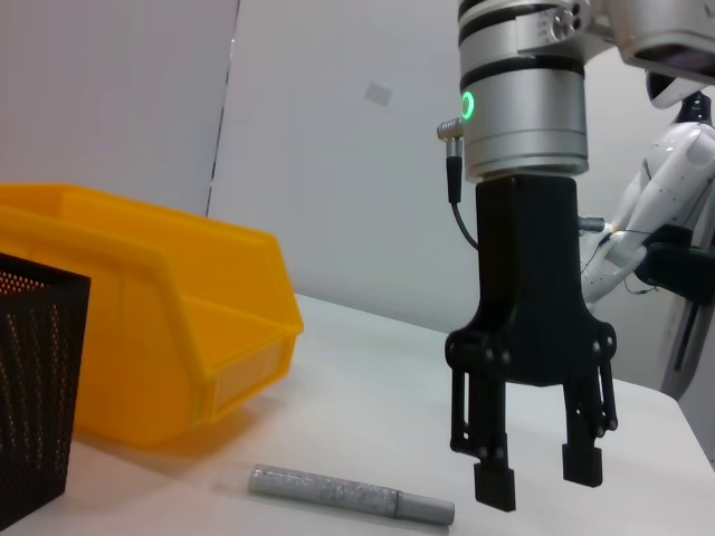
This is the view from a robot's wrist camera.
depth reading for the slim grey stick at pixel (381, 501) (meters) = 0.369
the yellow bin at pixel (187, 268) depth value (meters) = 0.502
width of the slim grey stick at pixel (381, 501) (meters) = 0.014
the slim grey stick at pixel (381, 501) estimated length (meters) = 0.113
